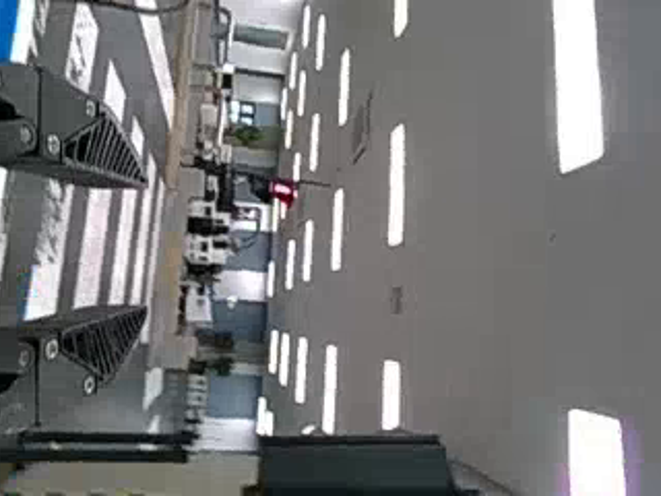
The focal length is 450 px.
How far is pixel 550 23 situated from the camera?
8.410 ft

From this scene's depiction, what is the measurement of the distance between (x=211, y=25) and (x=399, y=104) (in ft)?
15.525

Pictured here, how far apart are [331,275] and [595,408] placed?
464.4 centimetres

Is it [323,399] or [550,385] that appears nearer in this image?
[550,385]

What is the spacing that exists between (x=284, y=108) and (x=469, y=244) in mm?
8872

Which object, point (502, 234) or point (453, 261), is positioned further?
point (453, 261)

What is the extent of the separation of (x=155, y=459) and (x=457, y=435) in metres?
2.017

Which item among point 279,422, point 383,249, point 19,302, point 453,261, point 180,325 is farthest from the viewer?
point 279,422

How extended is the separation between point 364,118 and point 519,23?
2937mm

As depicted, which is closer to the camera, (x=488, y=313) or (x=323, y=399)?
(x=488, y=313)

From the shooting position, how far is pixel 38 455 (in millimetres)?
1899

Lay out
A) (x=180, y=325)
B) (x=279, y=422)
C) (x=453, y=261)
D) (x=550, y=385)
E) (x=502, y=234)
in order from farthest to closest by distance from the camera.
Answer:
1. (x=279, y=422)
2. (x=180, y=325)
3. (x=453, y=261)
4. (x=502, y=234)
5. (x=550, y=385)

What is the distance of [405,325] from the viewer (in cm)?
403.8

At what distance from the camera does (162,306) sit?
5.946 m

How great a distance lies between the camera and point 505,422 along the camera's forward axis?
2643 mm

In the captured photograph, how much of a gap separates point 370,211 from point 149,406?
3.816 metres

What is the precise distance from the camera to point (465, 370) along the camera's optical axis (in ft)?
10.114

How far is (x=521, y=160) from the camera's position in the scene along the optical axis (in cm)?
270.1

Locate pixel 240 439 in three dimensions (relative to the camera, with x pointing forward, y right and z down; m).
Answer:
(10.303, -2.111, 4.476)

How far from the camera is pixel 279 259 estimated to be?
1085.6 cm

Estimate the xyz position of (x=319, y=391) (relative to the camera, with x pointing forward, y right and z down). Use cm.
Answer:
(659.6, -18.0, 211.5)

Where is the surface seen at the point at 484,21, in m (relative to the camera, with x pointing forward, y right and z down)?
(3.195, 1.064, -1.580)

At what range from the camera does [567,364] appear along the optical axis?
88.24 inches
